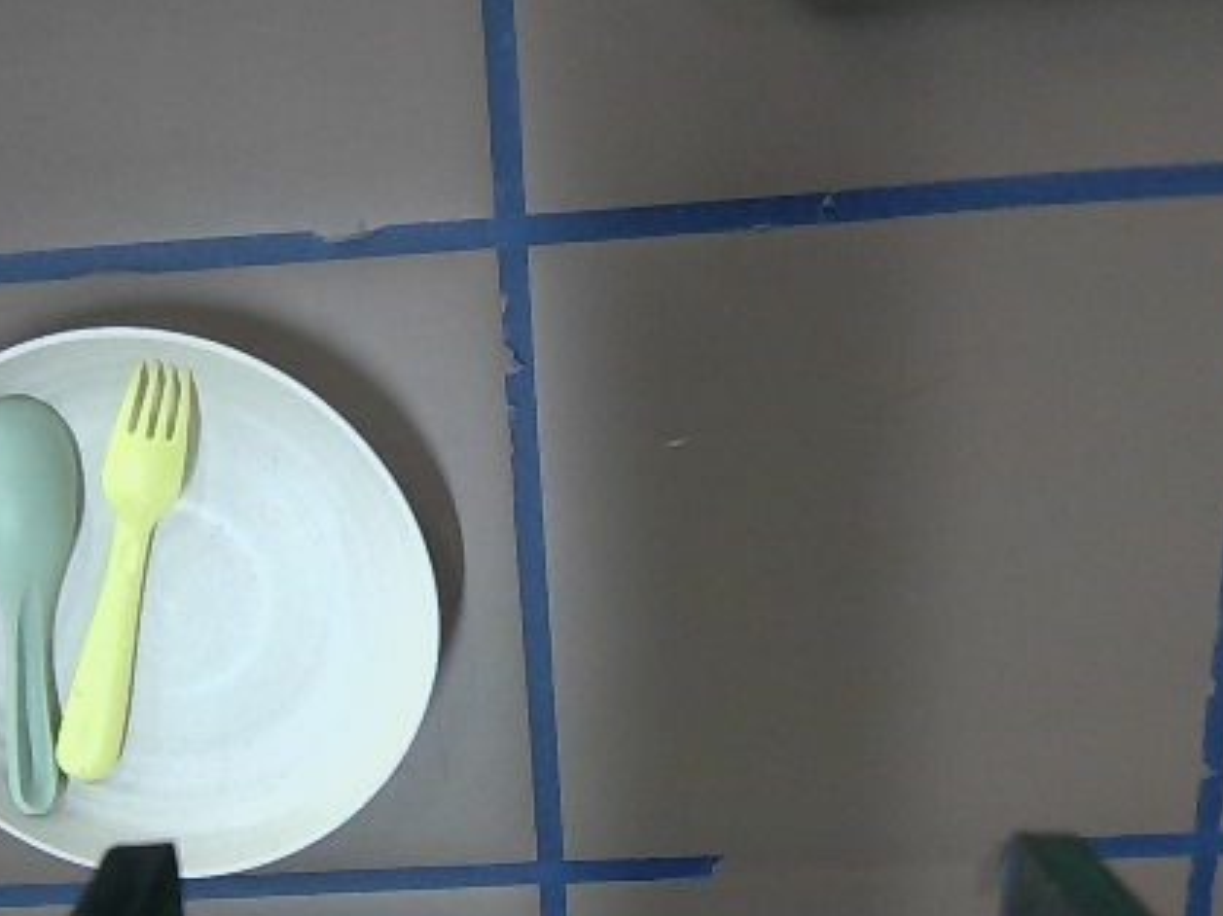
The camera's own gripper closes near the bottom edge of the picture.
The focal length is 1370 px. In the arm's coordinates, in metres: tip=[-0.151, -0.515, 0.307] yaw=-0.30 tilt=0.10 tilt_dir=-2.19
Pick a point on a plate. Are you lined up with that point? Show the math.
Plate: pixel (278, 634)
Going straight down, the gripper lands at: (573, 383)
Offset right in the image: about -0.104 m
Offset up in the image: about -0.089 m
Image right, in the arm's axes = (cos(yaw), sin(yaw)) = (cos(-0.30), sin(-0.30)) = (0.955, -0.296)
Image up, in the arm's axes = (-sin(yaw), cos(yaw)) = (0.296, 0.955)
Move = offset right * image right + offset up * image up = -0.104 * (0.955, -0.296) + (-0.089) * (0.296, 0.955) = (-0.126, -0.054) m
Target = tip + move = (-0.151, -0.515) + (-0.126, -0.054) = (-0.277, -0.569) m
Length of the move = sqrt((-0.126)^2 + (-0.054)^2) = 0.137 m
Lined up (within 0.02 m)? 0.137 >= 0.02, so no
